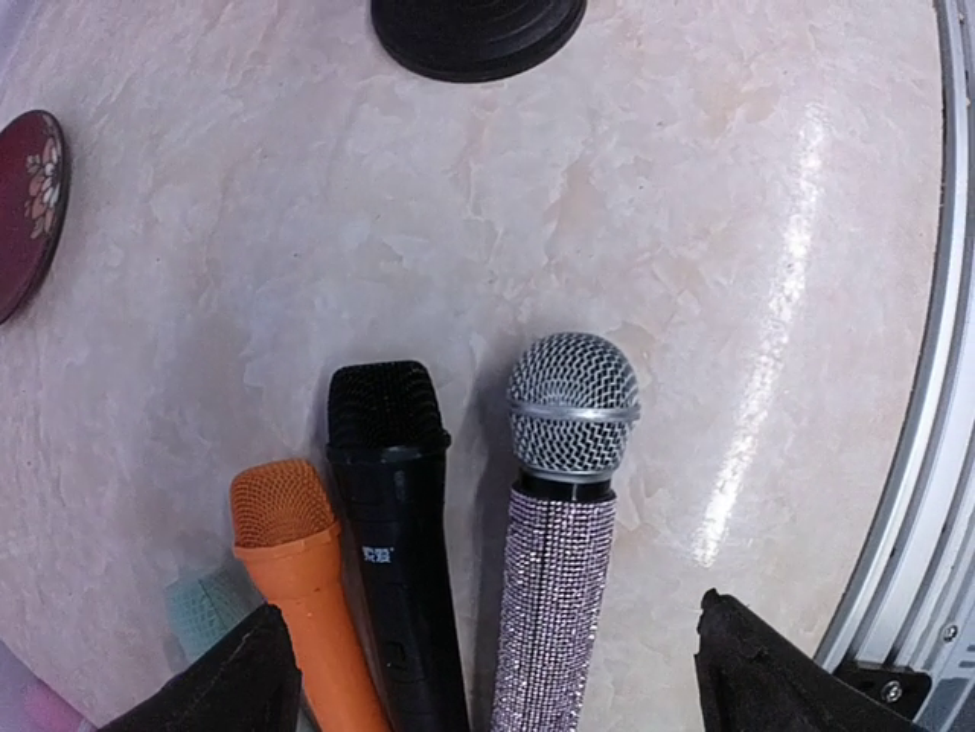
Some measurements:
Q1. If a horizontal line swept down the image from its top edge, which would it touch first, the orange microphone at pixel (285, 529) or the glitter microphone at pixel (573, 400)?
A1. the glitter microphone

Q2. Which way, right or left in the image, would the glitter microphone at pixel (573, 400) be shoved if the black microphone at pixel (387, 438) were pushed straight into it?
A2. right

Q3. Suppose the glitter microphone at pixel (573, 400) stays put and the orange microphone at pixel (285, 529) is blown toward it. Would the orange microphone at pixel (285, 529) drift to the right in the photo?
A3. yes

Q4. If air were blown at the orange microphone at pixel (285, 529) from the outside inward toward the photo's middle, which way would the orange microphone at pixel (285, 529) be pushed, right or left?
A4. right

